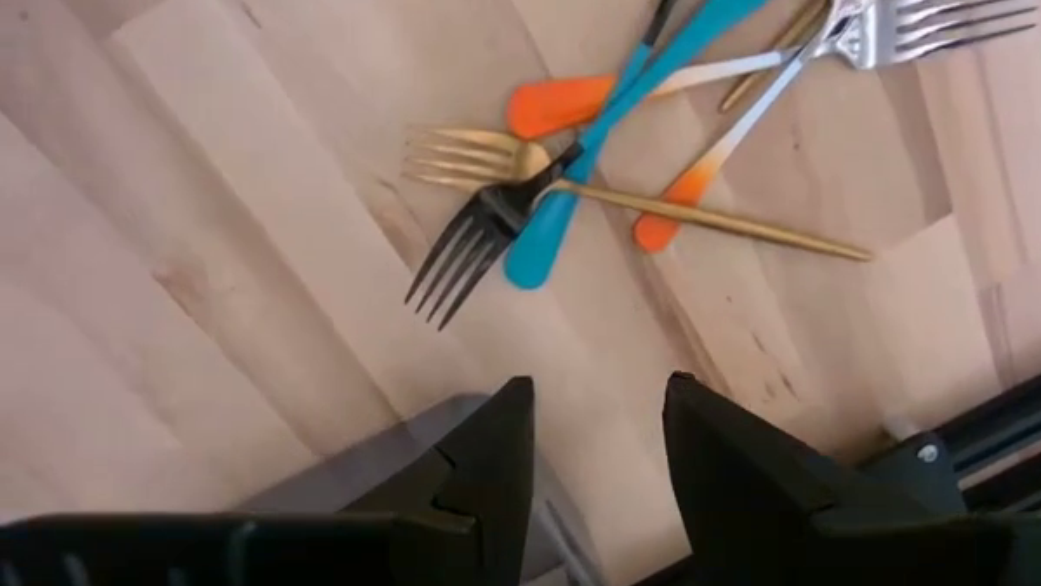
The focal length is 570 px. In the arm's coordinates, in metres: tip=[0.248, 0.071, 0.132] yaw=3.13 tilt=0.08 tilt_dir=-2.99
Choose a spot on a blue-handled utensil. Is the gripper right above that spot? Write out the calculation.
Blue-handled utensil: at (550, 225)
Where the gripper would land: (549, 230)
Gap right in the image ≈ 0.001 m
Gap up in the image ≈ 0.003 m
Image right, in the arm's axes = (cos(yaw), sin(yaw)) = (cos(3.13), sin(3.13)) = (-1.000, 0.012)
Image up, in the arm's axes = (-sin(yaw), cos(yaw)) = (-0.012, -1.000)
Move = gap right * image right + gap up * image up = 0.001 * (-1.000, 0.012) + 0.003 * (-0.012, -1.000) = (-0.001, -0.003) m
Goal = tip + move = (0.248, 0.071) + (-0.001, -0.003) = (0.247, 0.068) m
Length of the move = sqrt((-0.001)^2 + (-0.003)^2) = 0.003 m
Lined up (within 0.02 m)? 0.003 < 0.02, so yes
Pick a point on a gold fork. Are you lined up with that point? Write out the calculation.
Gold fork: at (484, 157)
Where the gripper would land: (549, 230)
Gap right in the image ≈ -0.026 m
Gap up in the image ≈ 0.031 m
Image right, in the arm's axes = (cos(yaw), sin(yaw)) = (cos(3.13), sin(3.13)) = (-1.000, 0.012)
Image up, in the arm's axes = (-sin(yaw), cos(yaw)) = (-0.012, -1.000)
Move = gap right * image right + gap up * image up = -0.026 * (-1.000, 0.012) + 0.031 * (-0.012, -1.000) = (0.026, -0.031) m
Goal = tip + move = (0.248, 0.071) + (0.026, -0.031) = (0.274, 0.040) m
Length of the move = sqrt(0.026^2 + (-0.031)^2) = 0.040 m
Lined up (within 0.02 m)? 0.040 >= 0.02, so no
